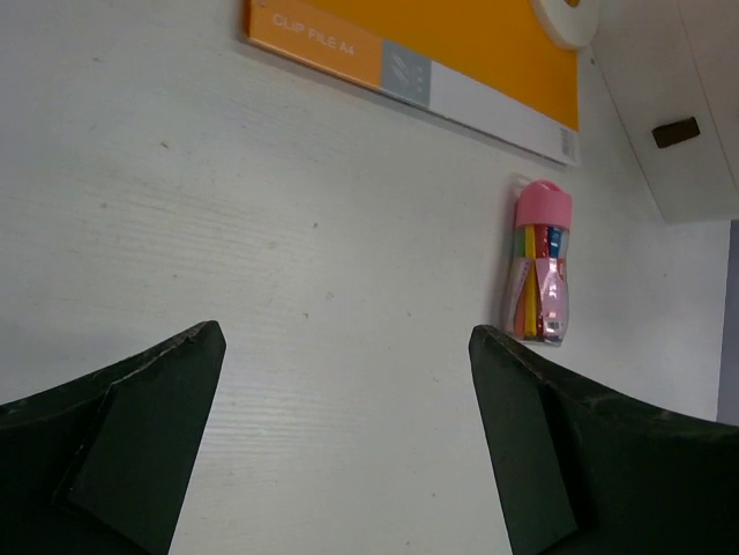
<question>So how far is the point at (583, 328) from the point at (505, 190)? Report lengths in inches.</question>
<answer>That's roughly 6.8 inches.</answer>
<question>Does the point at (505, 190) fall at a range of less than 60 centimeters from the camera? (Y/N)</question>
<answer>Y</answer>
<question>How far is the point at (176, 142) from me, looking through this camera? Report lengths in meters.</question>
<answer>0.234 meters, roughly.</answer>
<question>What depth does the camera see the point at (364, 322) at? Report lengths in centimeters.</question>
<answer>30.1 centimeters or so.</answer>
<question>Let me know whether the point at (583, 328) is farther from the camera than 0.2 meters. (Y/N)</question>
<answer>Y</answer>
